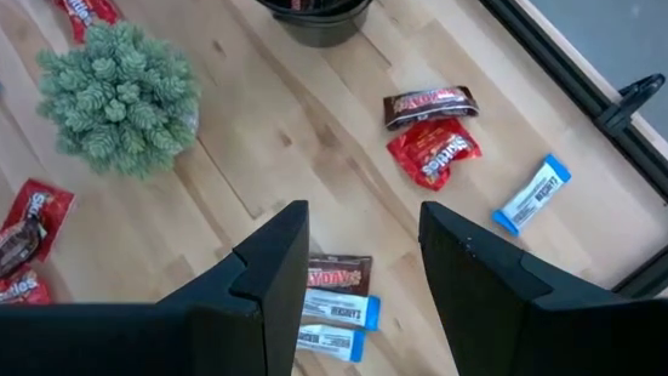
Where would you grab the red sweet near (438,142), its left or right side, to pull it out toward the nearest side edge of the image?
A: right B: left
A

Which half of the picture would contain the dark brown candy bar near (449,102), right or left, after a flip that keeps the left and right edges where they are?
A: right B: left
A

